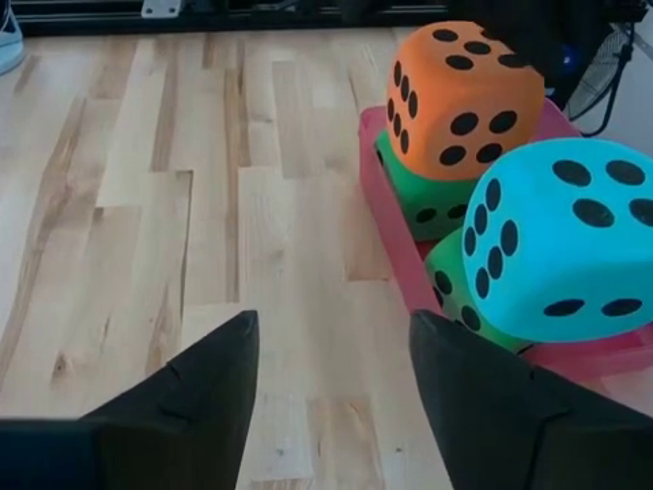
1. From the tips of the fingers, how far forward along the approach axis is the small blue die at (585,236)?
The fingertips would come level with the small blue die at (585,236) after a forward move of 7.8 cm.
2. Project the fingertip-to-orange die at (464,89) vector onto the approach axis: how long is it?
Depth-wise, along the approach, the orange die at (464,89) lies in front of the fingers by 17.5 cm.
3. L/R offset to the orange die at (464,89) from the tips?
The left/right displacement of the orange die at (464,89) relative to the tool tip is 8.6 cm to the right.
4. Distance the end effector must still advance to come level with the green die at (444,260)?
Measured along the approach axis, the fingertips are short of the green die at (444,260) by 16.9 cm.
5. which way to nudge the arm for the green die at (444,260), left or right
To bring the tool in line with the green die at (444,260), nudge it right.
6. The gripper needs to line up with the small blue die at (585,236); what side-to-side move does that take?
Relative to the jaws, the side-to-side position of the small blue die at (585,236) is 11.0 cm to the right.
7. Along the gripper's own up/down axis, how far is the orange die at (464,89) from the gripper's pointing line?
Viewed through the wrist-mounted camera, the orange die at (464,89) is displaced vertically from the gripper's boresight by 5.6 cm up.
